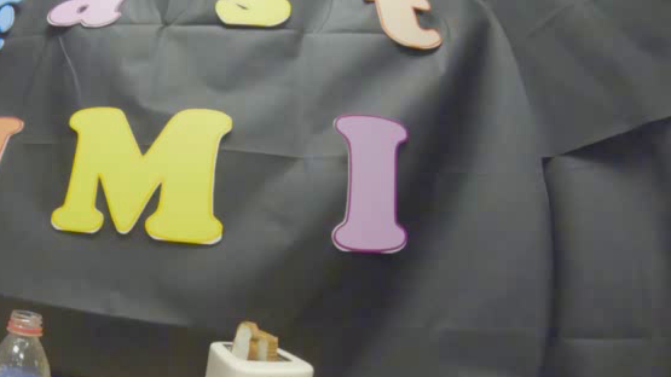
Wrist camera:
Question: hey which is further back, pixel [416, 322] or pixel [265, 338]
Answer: Pixel [416, 322].

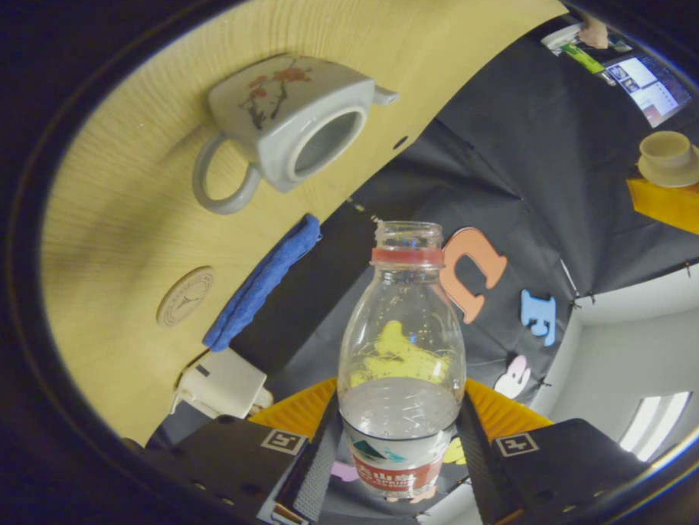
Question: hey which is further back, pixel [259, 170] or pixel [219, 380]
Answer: Pixel [219, 380].

